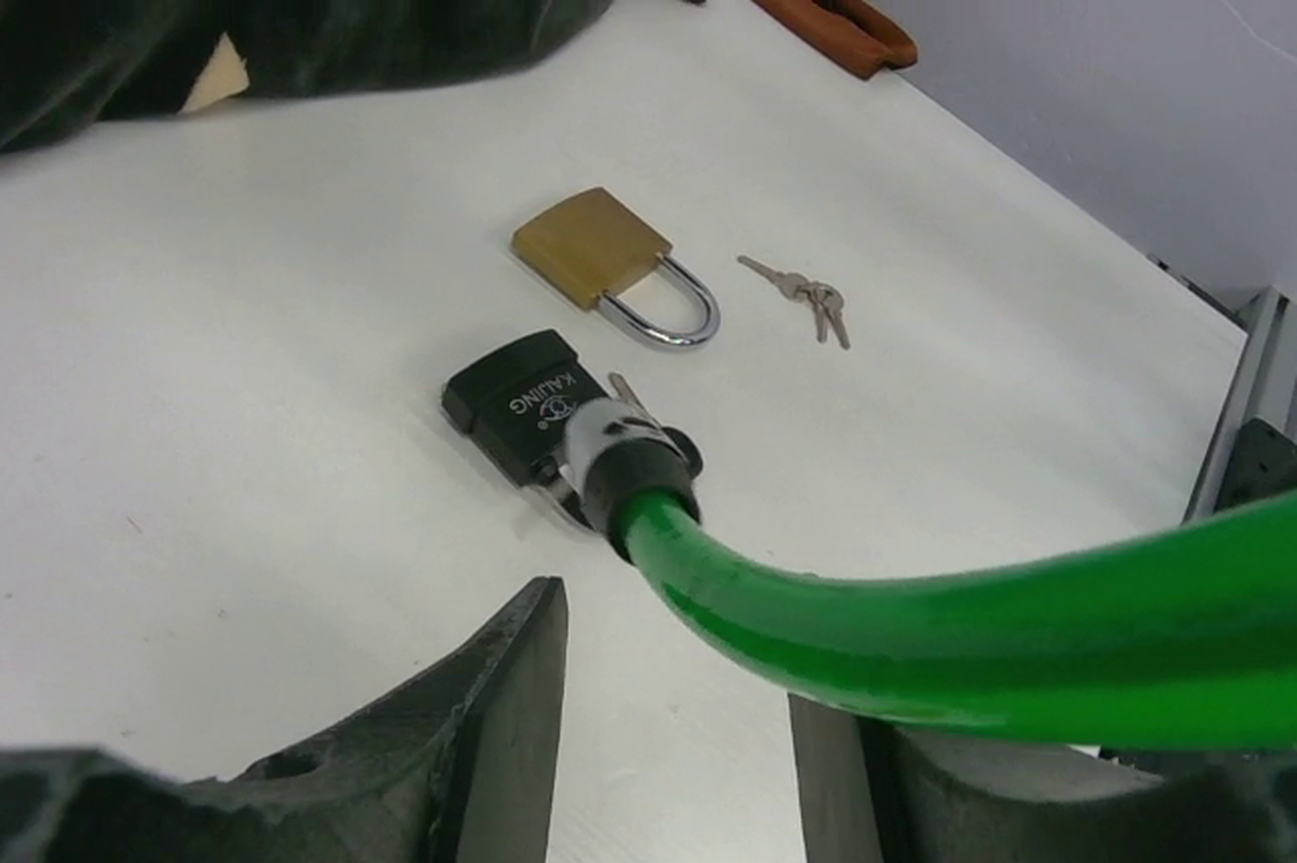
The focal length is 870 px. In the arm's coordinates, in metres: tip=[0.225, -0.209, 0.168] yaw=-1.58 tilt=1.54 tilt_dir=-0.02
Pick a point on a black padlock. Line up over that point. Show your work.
Black padlock: pixel (527, 402)
Going straight down, the gripper lands at: (528, 841)
Gap right in the picture ≈ -0.022 m
Gap up in the picture ≈ 0.154 m
Picture right, in the arm's axes = (cos(yaw), sin(yaw)) = (cos(-1.58), sin(-1.58)) = (-0.009, -1.000)
Picture up, in the arm's axes = (-sin(yaw), cos(yaw)) = (1.000, -0.009)
Move = gap right · picture right + gap up · picture up = -0.022 · (-0.009, -1.000) + 0.154 · (1.000, -0.009) = (0.154, 0.021) m
Goal = tip + move = (0.225, -0.209) + (0.154, 0.021) = (0.379, -0.188) m
Distance to move = √(0.154² + 0.021²) = 0.155 m
Lined up before the move (within 0.02 m)? 0.155 ≥ 0.02, so no
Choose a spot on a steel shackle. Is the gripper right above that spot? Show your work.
Steel shackle: pixel (711, 312)
Going straight down, the gripper lands at: (528, 841)
Gap right in the picture ≈ 0.062 m
Gap up in the picture ≈ 0.253 m
Picture right, in the arm's axes = (cos(yaw), sin(yaw)) = (cos(-1.58), sin(-1.58)) = (-0.009, -1.000)
Picture up, in the arm's axes = (-sin(yaw), cos(yaw)) = (1.000, -0.009)
Move = gap right · picture right + gap up · picture up = 0.062 · (-0.009, -1.000) + 0.253 · (1.000, -0.009) = (0.252, -0.064) m
Goal = tip + move = (0.225, -0.209) + (0.252, -0.064) = (0.477, -0.273) m
Distance to move = √(0.252² + (-0.064)²) = 0.260 m
Lined up (within 0.02 m)? 0.260 ≥ 0.02, so no
